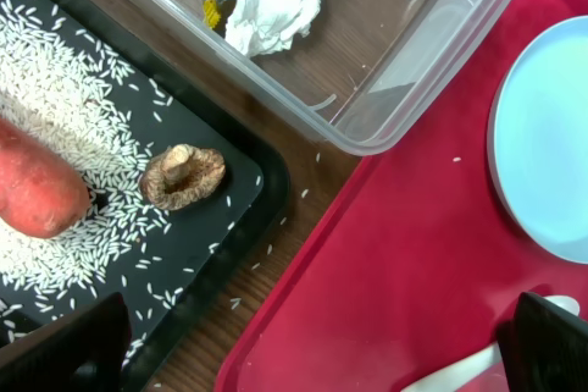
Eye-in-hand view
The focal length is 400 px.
**Question:** From the wrist camera view, how far is the carrot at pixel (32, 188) from the fingertips? Answer in a sentence.
**Answer:** The gap from the gripper tips to the carrot is around 16.7 cm.

**Question:** Measure how far the black tray at pixel (199, 125) is from the gripper's fingertips. Answer in a sentence.
**Answer:** From the fingertips, the distance to the black tray at pixel (199, 125) comes to 17.6 cm.

